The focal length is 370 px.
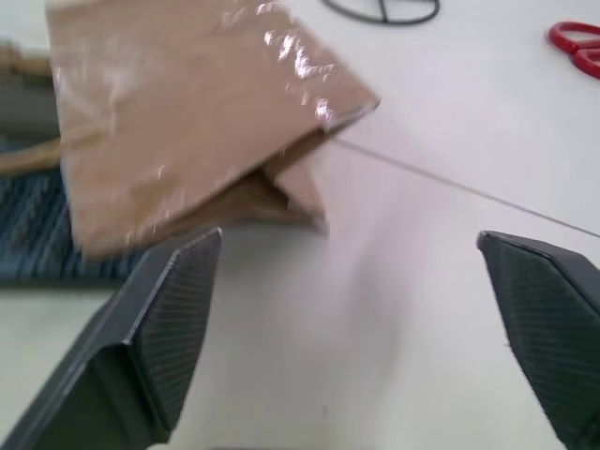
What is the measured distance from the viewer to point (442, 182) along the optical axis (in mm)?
238

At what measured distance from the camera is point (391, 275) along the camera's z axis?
191 millimetres

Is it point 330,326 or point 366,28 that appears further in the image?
point 366,28

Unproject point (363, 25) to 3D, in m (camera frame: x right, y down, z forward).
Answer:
(0.063, -0.190, 0.352)

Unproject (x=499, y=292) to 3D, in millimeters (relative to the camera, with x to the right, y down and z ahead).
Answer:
(52, 18, 95)

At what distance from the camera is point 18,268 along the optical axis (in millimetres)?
153

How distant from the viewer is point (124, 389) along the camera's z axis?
0.059 metres

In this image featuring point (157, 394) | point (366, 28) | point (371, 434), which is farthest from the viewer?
point (366, 28)

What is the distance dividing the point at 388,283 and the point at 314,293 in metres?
0.039

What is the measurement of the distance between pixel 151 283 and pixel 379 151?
0.689 ft

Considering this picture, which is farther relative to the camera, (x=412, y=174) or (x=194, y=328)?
(x=412, y=174)

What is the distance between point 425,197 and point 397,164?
3.2 cm

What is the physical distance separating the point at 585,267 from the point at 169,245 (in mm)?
83

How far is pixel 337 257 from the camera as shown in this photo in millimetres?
194

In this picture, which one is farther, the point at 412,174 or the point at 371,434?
the point at 412,174

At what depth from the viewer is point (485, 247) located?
10.2 centimetres

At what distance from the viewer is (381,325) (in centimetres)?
17.3

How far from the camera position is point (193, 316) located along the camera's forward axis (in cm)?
7.8

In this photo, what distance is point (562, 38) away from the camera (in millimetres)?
358

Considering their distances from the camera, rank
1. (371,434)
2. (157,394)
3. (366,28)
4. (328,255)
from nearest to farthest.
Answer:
(157,394) < (371,434) < (328,255) < (366,28)

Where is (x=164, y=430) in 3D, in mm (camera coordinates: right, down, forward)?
(-24, 38, 66)

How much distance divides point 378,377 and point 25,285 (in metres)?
0.158

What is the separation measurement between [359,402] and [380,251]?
3.07 inches
